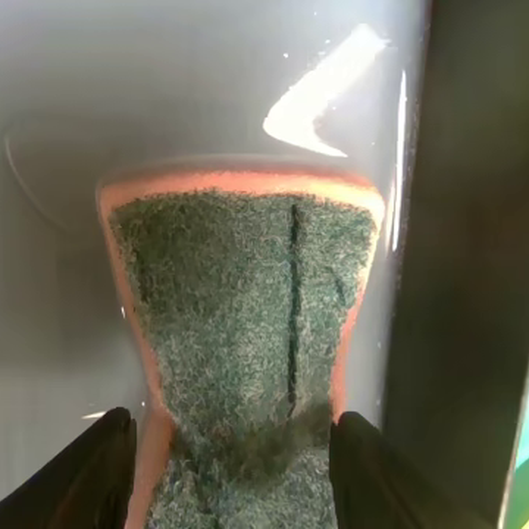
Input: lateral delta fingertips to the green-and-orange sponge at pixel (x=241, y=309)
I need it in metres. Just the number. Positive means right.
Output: +0.002
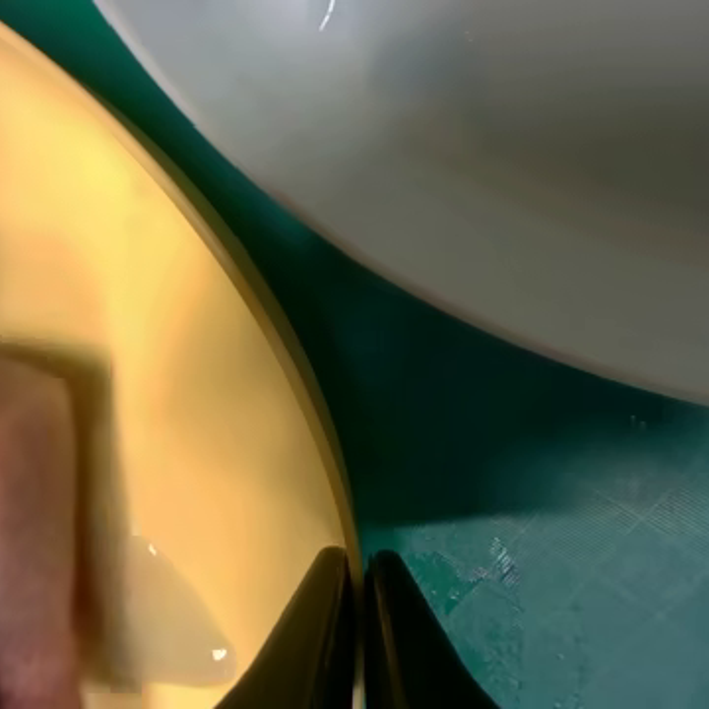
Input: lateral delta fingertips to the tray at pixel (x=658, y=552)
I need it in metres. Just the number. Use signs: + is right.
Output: +0.046
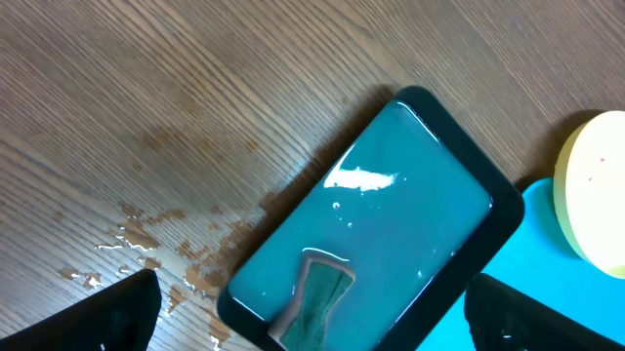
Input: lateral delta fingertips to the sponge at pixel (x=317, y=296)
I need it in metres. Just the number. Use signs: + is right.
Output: +0.004
